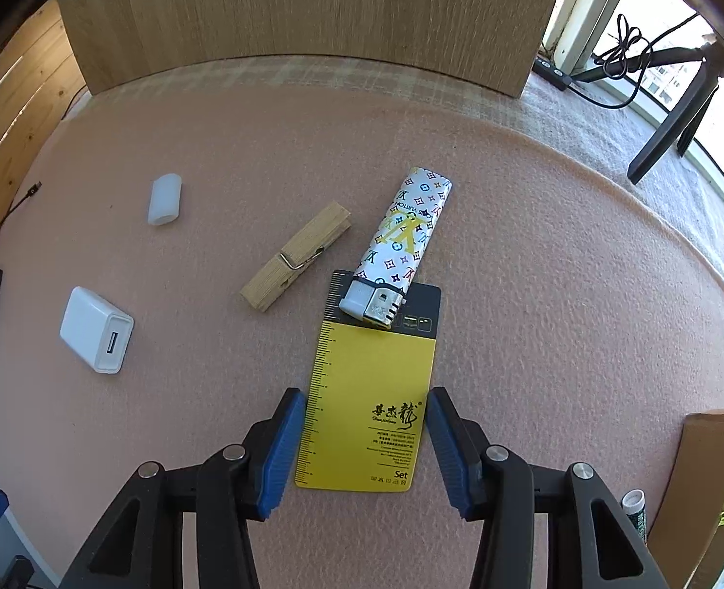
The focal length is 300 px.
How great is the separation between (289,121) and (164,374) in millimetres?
165

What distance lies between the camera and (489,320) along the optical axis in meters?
0.129

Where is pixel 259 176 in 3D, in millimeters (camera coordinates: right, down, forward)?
(-58, -67, 155)

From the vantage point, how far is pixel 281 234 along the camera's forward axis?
144 millimetres

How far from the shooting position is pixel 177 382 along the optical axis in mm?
125

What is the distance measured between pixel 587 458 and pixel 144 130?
0.390 meters

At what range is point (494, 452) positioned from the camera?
0.072m

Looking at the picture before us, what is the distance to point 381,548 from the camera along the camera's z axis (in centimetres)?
10.2

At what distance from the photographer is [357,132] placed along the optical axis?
161 mm

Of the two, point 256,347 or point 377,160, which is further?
point 377,160

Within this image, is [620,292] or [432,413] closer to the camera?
[432,413]

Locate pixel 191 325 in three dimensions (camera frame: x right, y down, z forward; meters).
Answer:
(-0.085, 0.014, 0.133)

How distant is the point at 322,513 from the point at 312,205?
14.8 centimetres

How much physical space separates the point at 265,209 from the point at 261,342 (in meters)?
0.069

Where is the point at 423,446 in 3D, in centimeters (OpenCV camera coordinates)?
(2.6, 6.5, 11.5)

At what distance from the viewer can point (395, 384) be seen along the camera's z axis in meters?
0.120

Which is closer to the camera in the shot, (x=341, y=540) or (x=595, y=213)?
(x=341, y=540)

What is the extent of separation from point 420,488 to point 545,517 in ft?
0.246

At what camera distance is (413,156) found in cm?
15.5

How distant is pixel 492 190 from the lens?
148 millimetres

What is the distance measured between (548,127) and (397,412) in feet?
0.725
